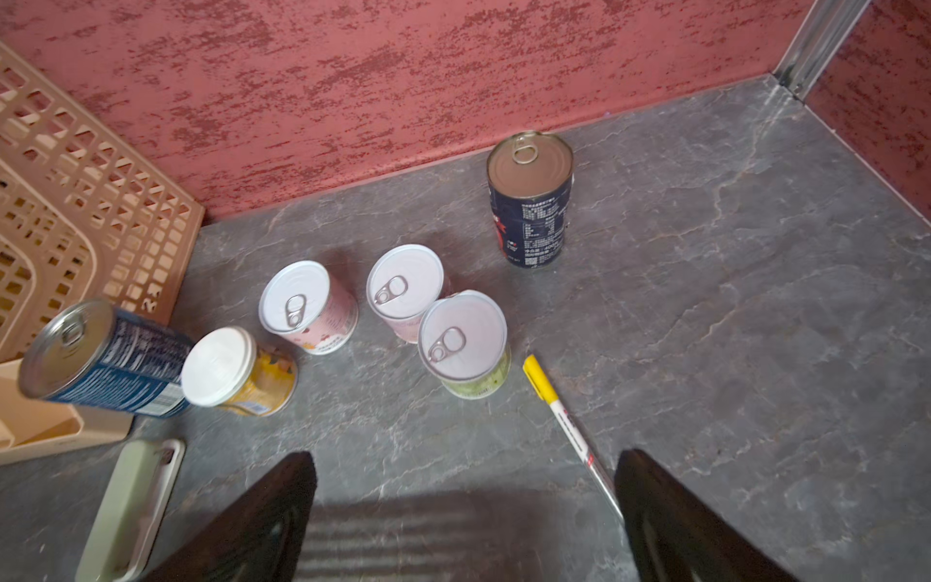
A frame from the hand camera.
The displacement from the fingertips to the metal-topped can at (531, 160) in the end-effector frame is 5.9 cm to the right, 5.2 cm up and 23.5 cm forward.
Lining my fingers up with the yellow-capped pen at (538, 379) takes a sideways move of 6.8 cm to the right.
In this image, the depth of the yellow-capped pen at (538, 379) is roughly 29.1 cm.
With the gripper as reference, the yellow can at (240, 377) sits to the left.
The left/right displacement of the dark blue can at (102, 358) relative to the tool tip is 30.4 cm to the left.
For the fingertips to be even with the dark blue can at (102, 358), the arm must advance 15.5 cm.
